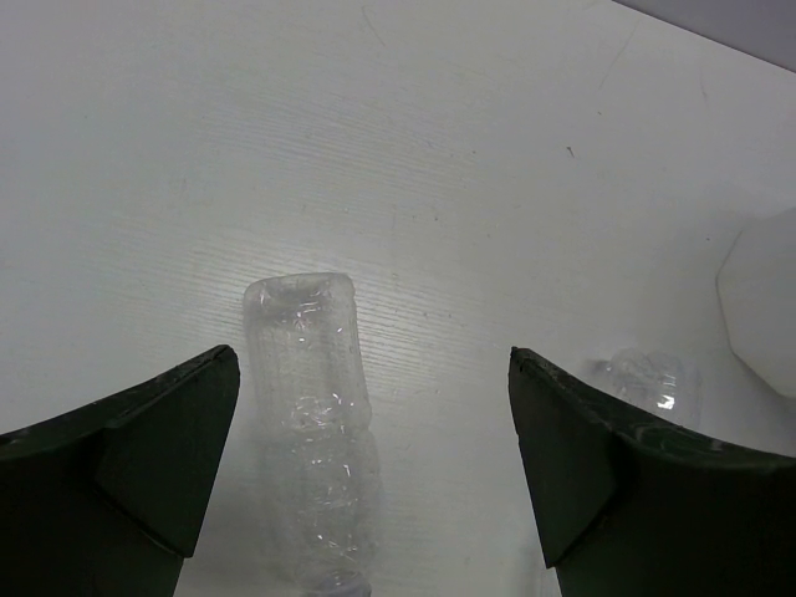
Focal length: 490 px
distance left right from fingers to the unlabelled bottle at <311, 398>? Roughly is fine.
Left by 5 centimeters.
